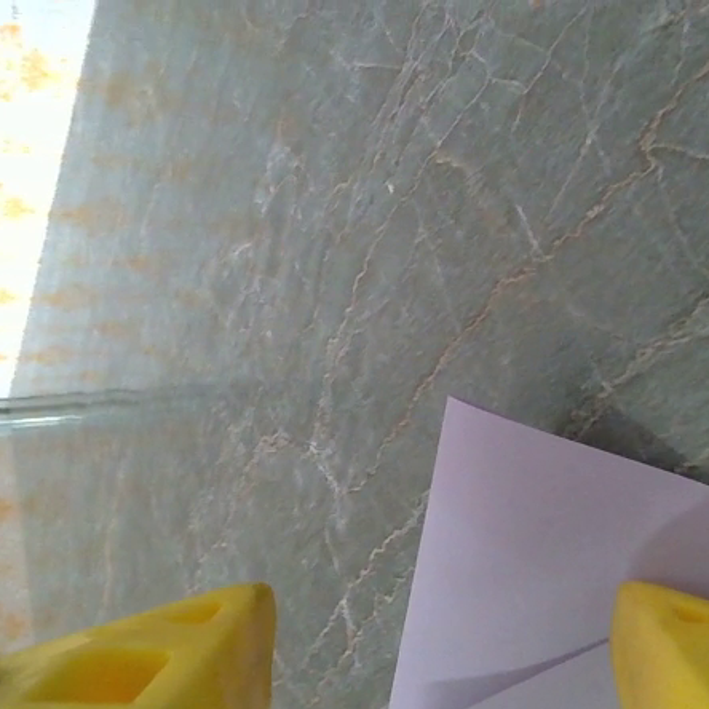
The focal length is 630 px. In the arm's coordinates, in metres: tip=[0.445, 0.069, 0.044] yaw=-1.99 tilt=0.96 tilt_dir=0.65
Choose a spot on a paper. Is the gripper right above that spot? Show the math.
Paper: pixel (542, 519)
Where the gripper would land: (549, 577)
Error right in the picture ≈ -0.002 m
Error up in the picture ≈ 0.010 m
Picture right, in the arm's axes = (cos(yaw), sin(yaw)) = (cos(-1.99), sin(-1.99)) = (-0.407, -0.913)
Picture up, in the arm's axes = (-sin(yaw), cos(yaw)) = (0.913, -0.407)
Move = error right * picture right + error up * picture up = -0.002 * (-0.407, -0.913) + 0.010 * (0.913, -0.407) = (0.010, -0.002) m
Target = tip + move = (0.445, 0.069) + (0.010, -0.002) = (0.455, 0.067) m
Length of the move = sqrt(0.010^2 + (-0.002)^2) = 0.010 m
Lined up (within 0.02 m)? 0.010 < 0.02, so yes
